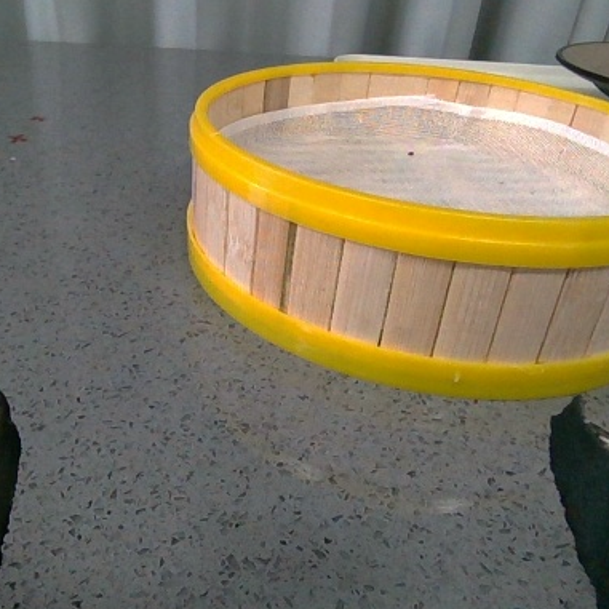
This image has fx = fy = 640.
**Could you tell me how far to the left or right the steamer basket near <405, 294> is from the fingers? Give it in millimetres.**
51 millimetres to the right

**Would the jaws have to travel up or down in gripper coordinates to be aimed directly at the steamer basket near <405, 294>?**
down

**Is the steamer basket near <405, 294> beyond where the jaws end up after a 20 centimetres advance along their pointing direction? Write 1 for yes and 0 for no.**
0

